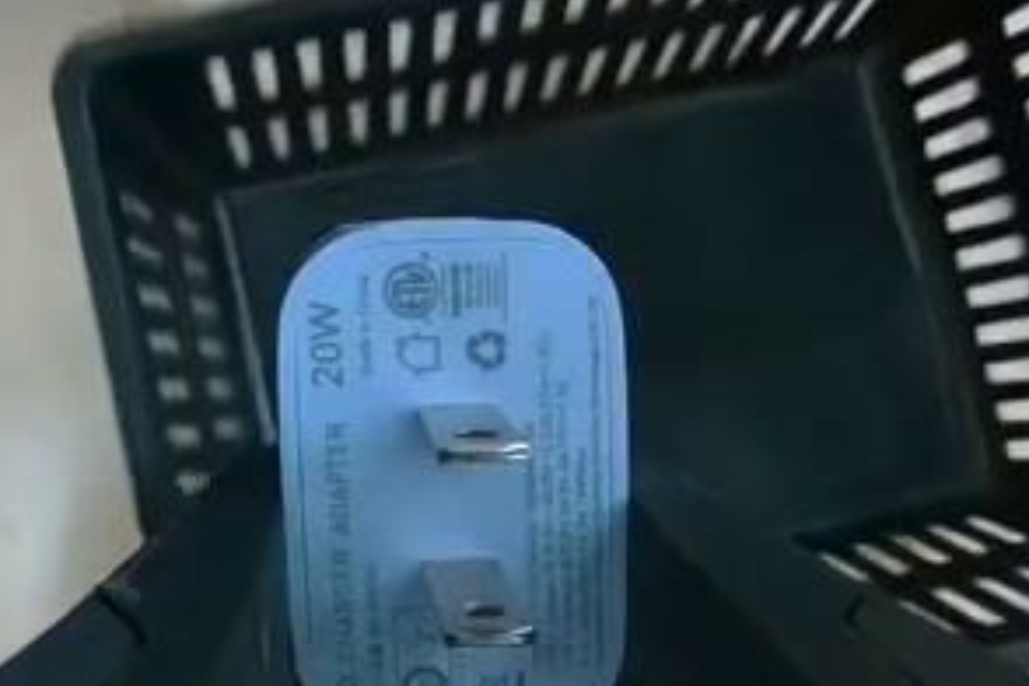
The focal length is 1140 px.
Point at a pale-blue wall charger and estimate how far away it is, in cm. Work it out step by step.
Pixel: (449, 495)
Endpoints: (281, 489), (628, 477)
Apparent size = sqrt((628 - 281)**2 + (489 - 477)**2) = 347 px
Physical size ~ 2.8 cm
Depth = focal length * physical size / apparent size = 1140 * 2.8 / 347 = 9.2 cm
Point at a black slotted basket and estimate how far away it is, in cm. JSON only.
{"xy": [995, 148], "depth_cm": 19.2}
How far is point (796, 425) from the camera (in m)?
0.208
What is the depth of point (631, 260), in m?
0.209
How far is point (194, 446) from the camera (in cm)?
16.7
